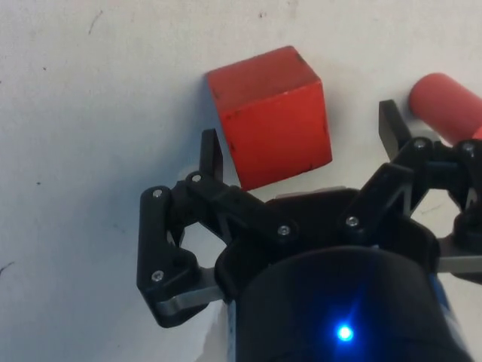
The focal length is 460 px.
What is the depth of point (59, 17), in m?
0.217
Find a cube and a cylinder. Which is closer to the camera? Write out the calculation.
Cube: pixel (269, 115), depth ≈ 21.2 cm
Cylinder: pixel (445, 105), depth ≈ 25.1 cm
Depths: 21.2 < 25.1
Answer: cube
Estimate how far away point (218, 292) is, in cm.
14.9
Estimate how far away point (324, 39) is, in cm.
24.7
